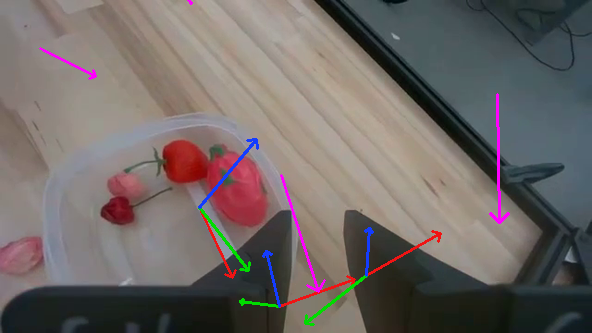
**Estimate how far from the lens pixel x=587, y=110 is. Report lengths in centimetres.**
approx. 199 cm

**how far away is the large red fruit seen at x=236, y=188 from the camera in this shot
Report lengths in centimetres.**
approx. 24 cm

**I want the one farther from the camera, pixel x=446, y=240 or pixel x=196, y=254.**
pixel x=446, y=240

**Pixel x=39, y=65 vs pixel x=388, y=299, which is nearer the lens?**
pixel x=388, y=299

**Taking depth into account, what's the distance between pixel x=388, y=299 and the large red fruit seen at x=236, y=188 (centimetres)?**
approx. 19 cm

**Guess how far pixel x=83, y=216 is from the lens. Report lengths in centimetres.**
approx. 25 cm

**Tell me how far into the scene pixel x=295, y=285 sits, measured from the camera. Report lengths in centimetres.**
approx. 27 cm

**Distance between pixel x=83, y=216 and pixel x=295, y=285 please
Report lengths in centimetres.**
approx. 19 cm

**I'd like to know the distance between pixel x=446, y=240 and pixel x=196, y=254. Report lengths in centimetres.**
approx. 26 cm

